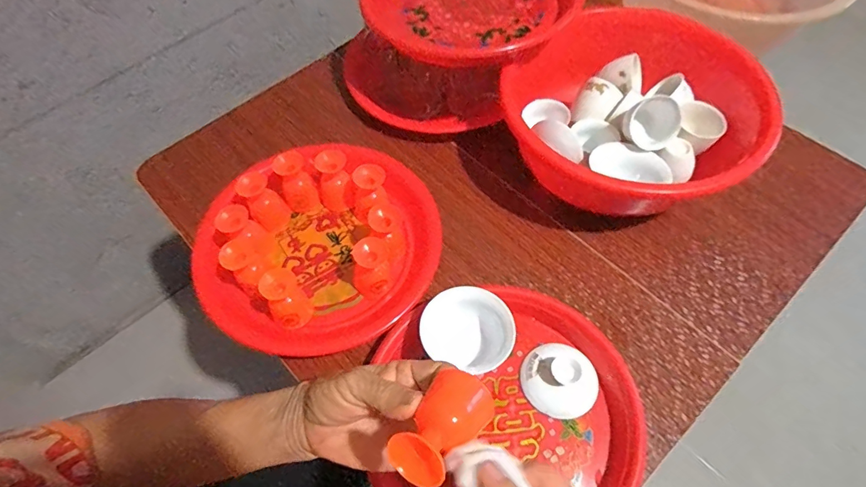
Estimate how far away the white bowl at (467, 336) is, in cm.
42.6
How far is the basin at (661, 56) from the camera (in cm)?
52.0
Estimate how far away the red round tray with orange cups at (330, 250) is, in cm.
48.3
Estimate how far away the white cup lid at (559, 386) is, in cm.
41.7
